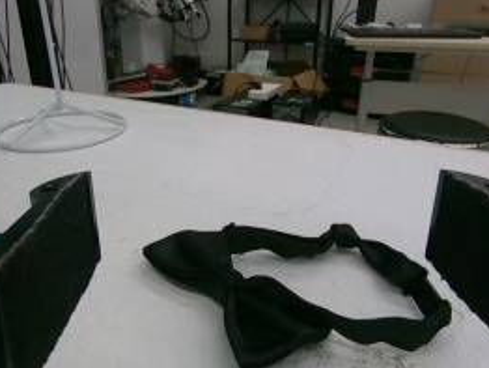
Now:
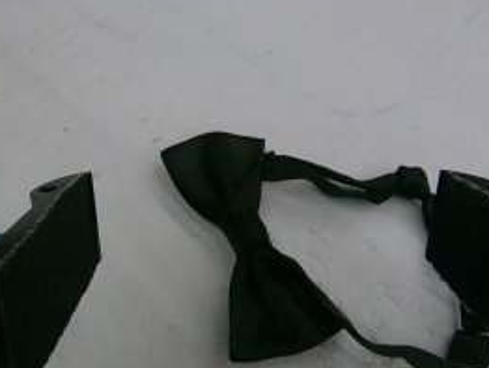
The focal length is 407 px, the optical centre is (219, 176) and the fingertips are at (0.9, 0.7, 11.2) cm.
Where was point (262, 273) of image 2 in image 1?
[248, 300]
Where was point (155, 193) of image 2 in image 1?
[143, 282]
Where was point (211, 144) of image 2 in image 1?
[183, 237]
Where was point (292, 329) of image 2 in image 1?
[286, 330]
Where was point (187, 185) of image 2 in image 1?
[169, 265]
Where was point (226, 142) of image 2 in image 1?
[194, 236]
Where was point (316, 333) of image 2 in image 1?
[307, 329]
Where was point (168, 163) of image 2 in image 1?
[150, 256]
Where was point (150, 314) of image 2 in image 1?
[156, 365]
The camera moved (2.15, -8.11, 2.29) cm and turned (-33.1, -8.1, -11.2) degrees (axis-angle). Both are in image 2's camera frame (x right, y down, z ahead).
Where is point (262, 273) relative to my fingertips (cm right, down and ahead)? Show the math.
In image 1: (248, 300)
Lens distortion: small
Without the rotation = (248, 300) rotated by (33.1, 8.1, 11.2) degrees = (306, 69)
Disparity in y = 69 - 273 = -204 px
Pixels from centre = 69 - 176 = -107 px
Depth = (focal length * move down - pixels from centre * move ahead) / disparity = (407 * (-8.11) - (-107) * 2.29) / (-204) = (-3300.77 - (-245.03)) / (-204) = -3055.74 / (-204) = 15.0 cm
Right of the camera = (x - centre x) * depth / focal length = (262 - 219) * 15.0 / 407 = 1.6 cm
Down from the camera = (y - centre y) * depth / focal length = (273 - 176) * 15.0 / 407 = 3.6 cm
From the fingertips = (right, down, depth) - fingertips = (1.6, 3.6, 15.0) - (0.9, 0.7, 11.2) = (0.7, 2.9, 3.8) cm
Is that point where the fingertips would close? no
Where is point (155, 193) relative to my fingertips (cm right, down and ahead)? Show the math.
In image 1: (143, 282)
Lens distortion: small
Without the rotation = (143, 282) rotated by (33.1, 8.1, 11.2) degrees = (206, 30)
Disparity in y = 30 - 193 = -163 px
Pixels from centre = 30 - 176 = -146 px
Depth = (focal length * move down - pixels from centre * move ahead) / disparity = (407 * (-8.11) - (-146) * 2.29) / (-163) = (-3300.77 - (-334.34)) / (-163) = -2966.43 / (-163) = 18.2 cm
Right of the camera = (x - centre x) * depth / focal length = (155 - 219) * 18.2 / 407 = -2.9 cm
Down from the camera = (y - centre y) * depth / focal length = (193 - 176) * 18.2 / 407 = 0.8 cm
From the fingertips = (right, down, depth) - fingertips = (-2.9, 0.8, 18.2) - (0.9, 0.7, 11.2) = (-3.8, 0.1, 7.0) cm
Is that point where the fingertips would close? no
